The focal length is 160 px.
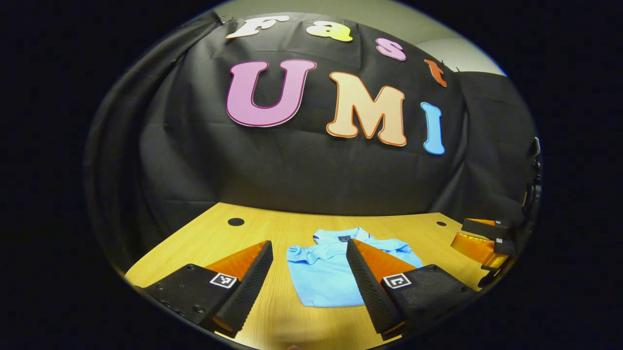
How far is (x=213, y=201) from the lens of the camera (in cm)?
51.8

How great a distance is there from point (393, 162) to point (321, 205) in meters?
0.323

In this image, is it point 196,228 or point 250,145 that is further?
point 250,145

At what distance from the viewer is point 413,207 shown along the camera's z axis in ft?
1.870

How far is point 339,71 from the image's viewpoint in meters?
0.437

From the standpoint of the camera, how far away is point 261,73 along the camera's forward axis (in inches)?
16.27

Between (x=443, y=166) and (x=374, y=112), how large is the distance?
444mm

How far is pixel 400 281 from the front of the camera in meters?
0.062

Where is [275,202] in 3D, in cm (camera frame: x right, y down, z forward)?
(-12.6, 9.5, 53.2)

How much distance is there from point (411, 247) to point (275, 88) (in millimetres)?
705

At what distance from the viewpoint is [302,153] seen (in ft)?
1.616

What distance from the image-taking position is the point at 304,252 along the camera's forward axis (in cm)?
34.0

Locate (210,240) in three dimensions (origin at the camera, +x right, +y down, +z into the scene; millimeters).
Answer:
(-257, 179, 307)

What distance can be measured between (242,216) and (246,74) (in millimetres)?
580

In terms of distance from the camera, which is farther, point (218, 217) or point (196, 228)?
point (218, 217)

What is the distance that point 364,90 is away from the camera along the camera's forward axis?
0.455 metres
